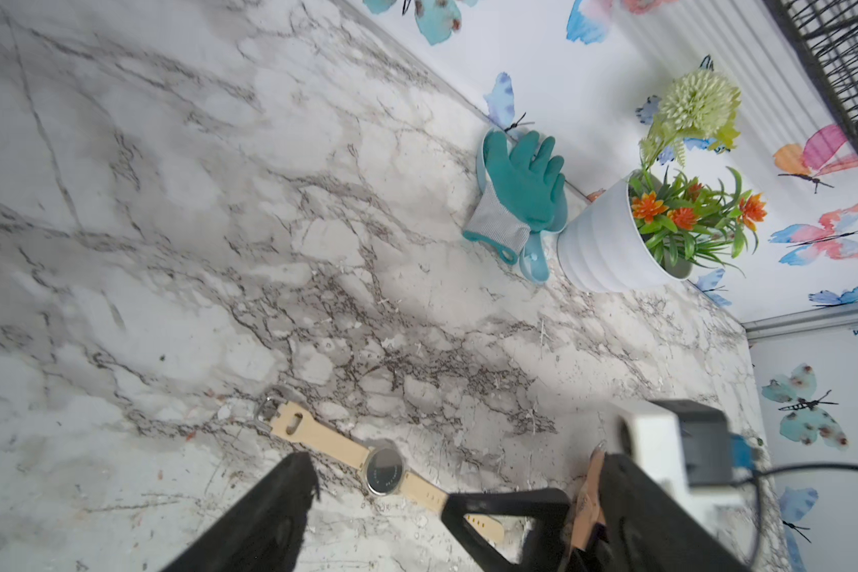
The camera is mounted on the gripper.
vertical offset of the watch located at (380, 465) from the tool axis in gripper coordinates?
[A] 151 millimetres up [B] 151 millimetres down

B

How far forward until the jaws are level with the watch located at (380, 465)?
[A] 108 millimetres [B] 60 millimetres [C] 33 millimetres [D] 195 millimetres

A

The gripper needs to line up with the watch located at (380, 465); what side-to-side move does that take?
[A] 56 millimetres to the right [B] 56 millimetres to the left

B

